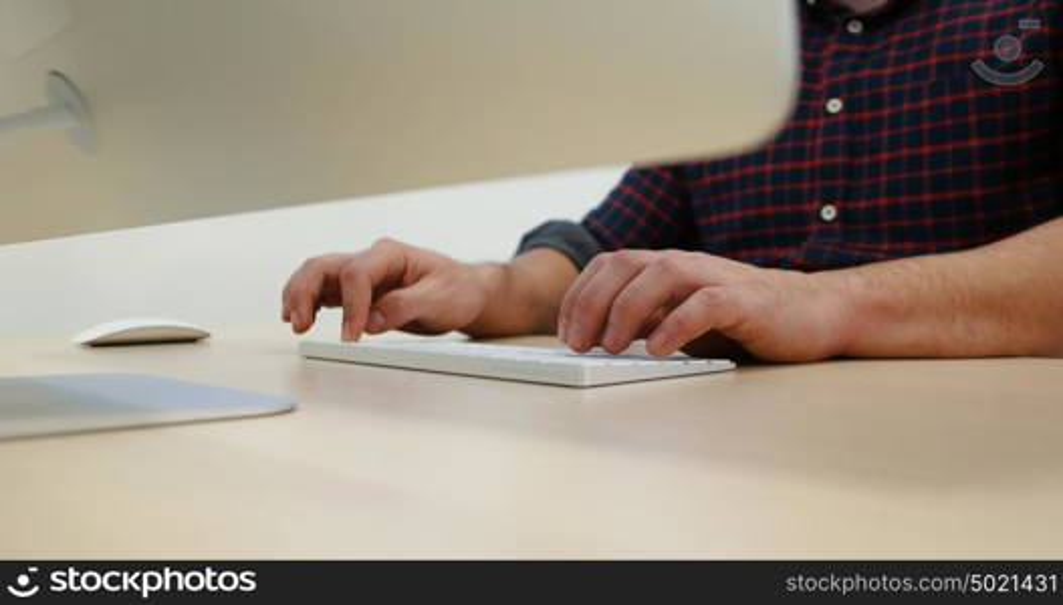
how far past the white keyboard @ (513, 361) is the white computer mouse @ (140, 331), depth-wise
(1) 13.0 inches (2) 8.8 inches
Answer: 1
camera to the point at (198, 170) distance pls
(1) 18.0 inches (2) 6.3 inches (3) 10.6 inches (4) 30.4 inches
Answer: 4
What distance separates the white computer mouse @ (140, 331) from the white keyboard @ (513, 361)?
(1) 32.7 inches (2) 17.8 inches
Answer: 2
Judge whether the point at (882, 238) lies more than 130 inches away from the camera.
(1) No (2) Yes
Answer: 1
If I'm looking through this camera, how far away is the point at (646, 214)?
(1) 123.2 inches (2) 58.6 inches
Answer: 2
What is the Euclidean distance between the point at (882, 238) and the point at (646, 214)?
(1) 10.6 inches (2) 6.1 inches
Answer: 1
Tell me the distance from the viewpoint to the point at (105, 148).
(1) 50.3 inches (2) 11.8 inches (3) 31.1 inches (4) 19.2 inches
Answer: 3
